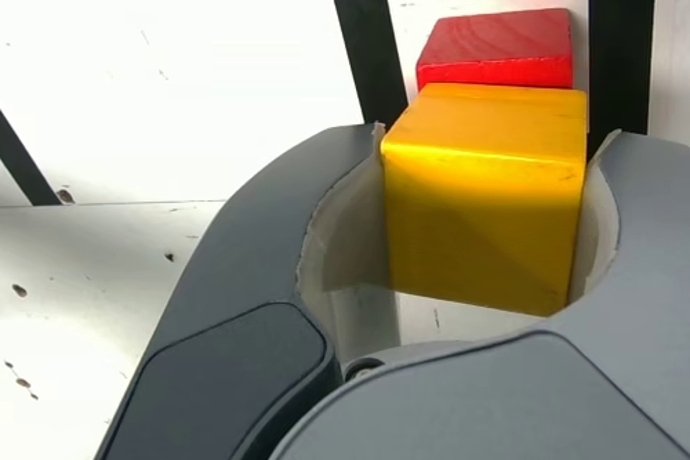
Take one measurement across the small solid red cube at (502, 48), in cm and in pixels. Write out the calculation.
Real size ~ 3.8 cm
Edges: (424, 49), (570, 48)
Apparent size = sqrt((570 - 424)**2 + (49 - 48)**2) = 146 px
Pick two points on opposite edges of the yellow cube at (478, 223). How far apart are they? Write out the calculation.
Real size ~ 5.1 cm
Edges: (474, 303), (487, 85)
Apparent size = sqrt((487 - 474)**2 + (303 - 85)**2) = 218 px
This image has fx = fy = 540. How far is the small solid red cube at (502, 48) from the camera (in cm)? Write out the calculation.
Depth = focal length * real size / apparent size = 540 * 3.8 / 146 = 14.1 cm
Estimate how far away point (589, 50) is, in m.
0.169
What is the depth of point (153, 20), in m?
0.198
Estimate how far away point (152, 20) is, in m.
0.198
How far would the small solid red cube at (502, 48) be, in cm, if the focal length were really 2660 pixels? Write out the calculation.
Depth = focal length * real size / apparent size = 2660 * 3.8 / 146 = 69.2 cm
